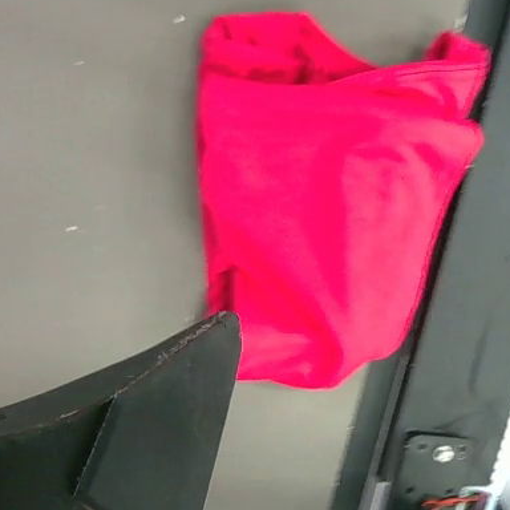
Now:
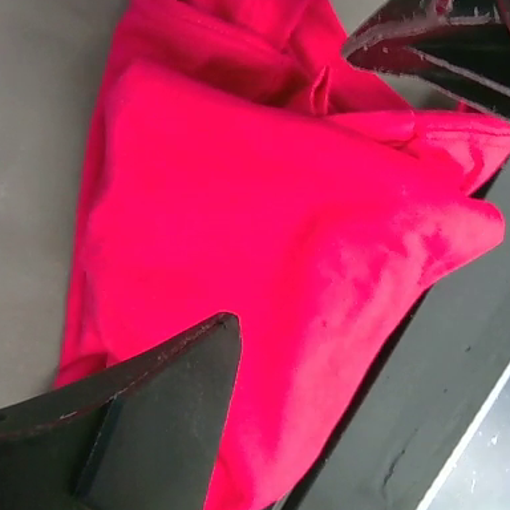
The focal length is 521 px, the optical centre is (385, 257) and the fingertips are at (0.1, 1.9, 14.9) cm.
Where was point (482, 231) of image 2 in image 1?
[462, 137]
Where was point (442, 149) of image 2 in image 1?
[413, 88]
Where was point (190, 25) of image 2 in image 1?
[234, 56]
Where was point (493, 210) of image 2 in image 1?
[467, 121]
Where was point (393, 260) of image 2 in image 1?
[399, 168]
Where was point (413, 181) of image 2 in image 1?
[397, 112]
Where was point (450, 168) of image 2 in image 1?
[426, 100]
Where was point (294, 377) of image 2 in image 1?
[348, 261]
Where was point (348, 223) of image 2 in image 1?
[356, 146]
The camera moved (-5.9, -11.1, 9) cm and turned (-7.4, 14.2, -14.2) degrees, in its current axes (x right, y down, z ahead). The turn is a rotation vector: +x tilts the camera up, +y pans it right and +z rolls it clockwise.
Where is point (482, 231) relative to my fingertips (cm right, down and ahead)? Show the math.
Same point in image 1: (462, 137)
Lens distortion: small
With the camera's turn undone = (462, 137) rotated by (7.4, -14.2, 14.2) degrees = (370, 73)
Parallax in y = 73 − 231 = -158 px
Pixels from centre = 73 − 257 = -184 px
Depth = (focal length × move down − pixels from centre × move ahead) ÷ parallax = (521 × (-11.1) − (-184) × 9) ÷ (-158) = (-5783.1 − (-1656)) ÷ (-158) = -4127.1 ÷ (-158) = 26.1 cm
Right of the camera = (x − centre x) × depth ÷ focal length = (482 − 385) × 26.1 ÷ 521 = 4.9 cm
Down from the camera = (y − centre y) × depth ÷ focal length = (231 − 257) × 26.1 ÷ 521 = -1.3 cm
Offset = (right, down, depth) − fingertips = (4.9, -1.3, 26.1) − (0.1, 1.9, 14.9) = (4.8, -3.2, 11.2) cm
If I closed now, would that point be between the fingertips? no
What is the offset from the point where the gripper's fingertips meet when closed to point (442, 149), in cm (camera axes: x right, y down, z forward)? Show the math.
Same point in image 1: (413, 88)
Lens distortion: small
With the camera's turn undone = (413, 88) rotated by (7.4, -14.2, 14.2) degrees = (334, 5)
Parallax in y = 5 − 149 = -144 px
Pixels from centre = 5 − 257 = -252 px
Depth = (focal length × move down − pixels from centre × move ahead) ÷ parallax = (521 × (-11.1) − (-252) × 9) ÷ (-144) = (-5783.1 − (-2268)) ÷ (-144) = -3515.1 ÷ (-144) = 24.4 cm
Right of the camera = (x − centre x) × depth ÷ focal length = (442 − 385) × 24.4 ÷ 521 = 2.7 cm
Down from the camera = (y − centre y) × depth ÷ focal length = (149 − 257) × 24.4 ÷ 521 = -5.1 cm
Offset = (right, down, depth) − fingertips = (2.7, -5.1, 24.4) − (0.1, 1.9, 14.9) = (2.6, -7.0, 9.5) cm
If I closed now, would that point be between the fingertips? no
